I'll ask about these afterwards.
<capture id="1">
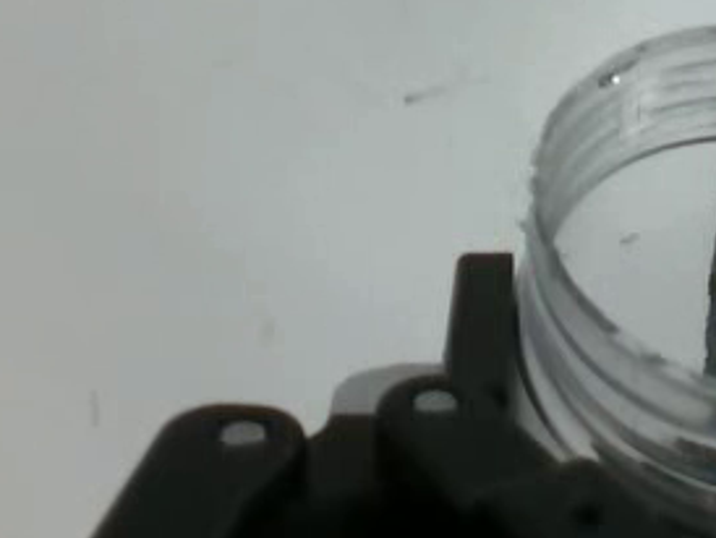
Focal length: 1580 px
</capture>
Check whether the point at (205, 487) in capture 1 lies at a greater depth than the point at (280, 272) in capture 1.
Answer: No
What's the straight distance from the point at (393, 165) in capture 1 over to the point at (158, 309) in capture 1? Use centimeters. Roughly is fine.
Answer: 13 cm
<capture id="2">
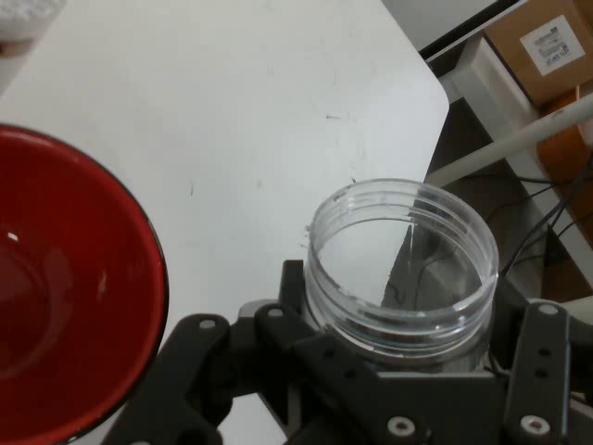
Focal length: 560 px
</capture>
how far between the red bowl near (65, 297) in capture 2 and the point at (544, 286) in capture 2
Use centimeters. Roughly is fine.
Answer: 151 cm
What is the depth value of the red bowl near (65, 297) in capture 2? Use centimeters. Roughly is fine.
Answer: 32 cm
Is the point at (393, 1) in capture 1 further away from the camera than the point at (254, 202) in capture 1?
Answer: Yes
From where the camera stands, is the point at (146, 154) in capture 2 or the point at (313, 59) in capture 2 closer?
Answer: The point at (146, 154) in capture 2
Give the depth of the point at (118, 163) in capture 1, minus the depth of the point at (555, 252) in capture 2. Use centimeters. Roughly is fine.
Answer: -110 cm
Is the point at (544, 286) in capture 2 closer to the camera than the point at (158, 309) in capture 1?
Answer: No
